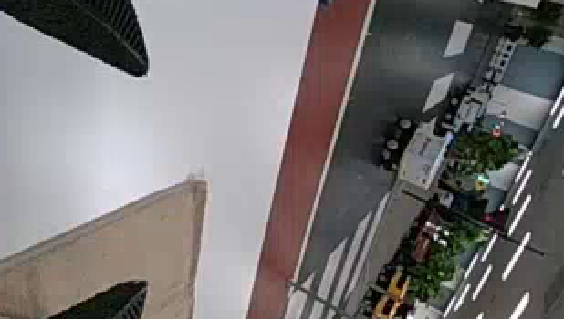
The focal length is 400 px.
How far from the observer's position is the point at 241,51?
1.438ft

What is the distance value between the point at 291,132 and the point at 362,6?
1.02 metres

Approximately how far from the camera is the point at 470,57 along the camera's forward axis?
8.30 metres

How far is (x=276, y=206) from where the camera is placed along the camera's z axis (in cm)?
277.6

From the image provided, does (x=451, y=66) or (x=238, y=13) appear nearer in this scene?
(x=238, y=13)

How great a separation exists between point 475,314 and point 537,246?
2.15 meters

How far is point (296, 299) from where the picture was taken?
4156 mm

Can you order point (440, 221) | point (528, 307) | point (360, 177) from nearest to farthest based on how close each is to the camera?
point (360, 177) < point (528, 307) < point (440, 221)

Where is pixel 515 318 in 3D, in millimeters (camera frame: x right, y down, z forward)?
(3636, 2471, 5785)

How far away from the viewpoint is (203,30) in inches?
14.89

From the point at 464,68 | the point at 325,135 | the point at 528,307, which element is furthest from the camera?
the point at 464,68

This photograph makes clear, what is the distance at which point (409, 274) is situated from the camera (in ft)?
31.22

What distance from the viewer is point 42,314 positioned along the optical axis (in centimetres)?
33.8

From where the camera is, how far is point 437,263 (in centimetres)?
957.9

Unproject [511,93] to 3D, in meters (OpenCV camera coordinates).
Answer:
(7.119, -2.038, 11.833)

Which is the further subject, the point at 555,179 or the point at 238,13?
the point at 555,179

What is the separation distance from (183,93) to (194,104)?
0.02m

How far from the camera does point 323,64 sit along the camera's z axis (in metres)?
2.55

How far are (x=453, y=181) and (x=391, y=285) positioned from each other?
106.33 inches

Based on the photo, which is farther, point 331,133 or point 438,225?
point 438,225

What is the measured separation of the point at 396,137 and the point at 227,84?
491.4 centimetres

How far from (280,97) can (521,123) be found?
43.828 ft

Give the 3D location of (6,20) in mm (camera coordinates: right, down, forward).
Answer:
(-160, -81, 243)
